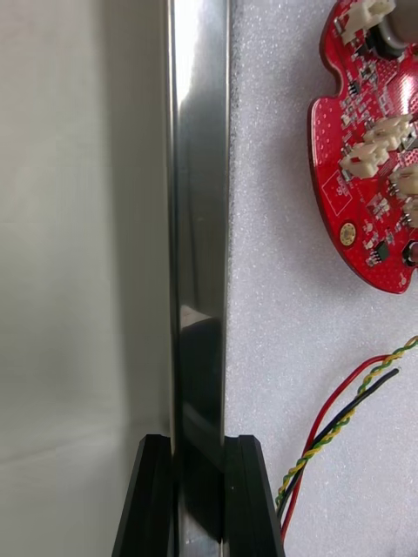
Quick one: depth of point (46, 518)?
Looks like 115 millimetres.
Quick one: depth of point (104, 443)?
Looks like 116 millimetres.
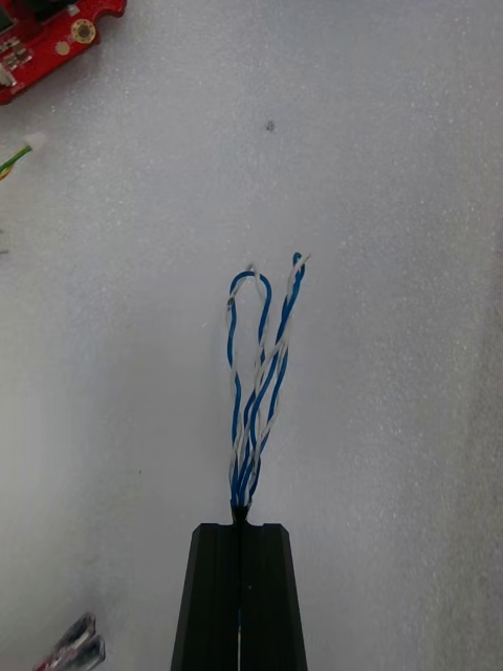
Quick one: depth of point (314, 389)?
Looks like 125 millimetres.
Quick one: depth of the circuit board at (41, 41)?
Looks like 107 millimetres.
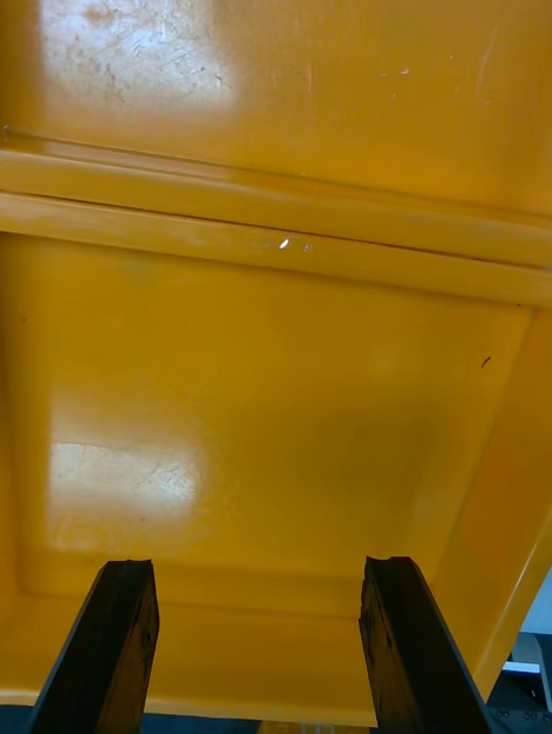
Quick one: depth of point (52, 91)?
Looks like 213 millimetres.
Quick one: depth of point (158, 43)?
Looks like 207 millimetres.
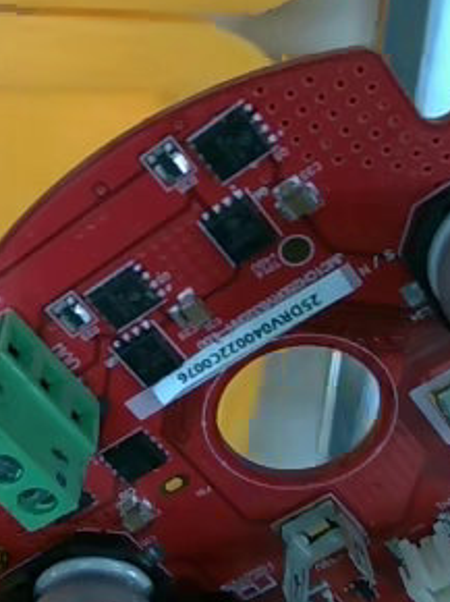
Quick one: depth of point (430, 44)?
Looks like 235 millimetres.
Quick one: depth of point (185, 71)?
Looks like 162 millimetres.
